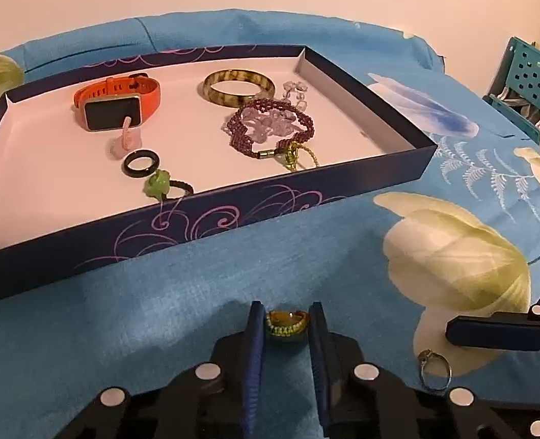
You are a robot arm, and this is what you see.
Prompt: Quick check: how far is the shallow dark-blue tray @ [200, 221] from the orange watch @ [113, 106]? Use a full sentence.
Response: The direct distance between the shallow dark-blue tray @ [200, 221] and the orange watch @ [113, 106] works out to 0.119 m.

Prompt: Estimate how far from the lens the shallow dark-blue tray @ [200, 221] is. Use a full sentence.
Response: The estimated depth of the shallow dark-blue tray @ [200, 221] from the camera is 0.139 m.

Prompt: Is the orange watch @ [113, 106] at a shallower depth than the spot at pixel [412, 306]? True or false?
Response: False

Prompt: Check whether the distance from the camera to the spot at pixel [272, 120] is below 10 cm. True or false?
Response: False

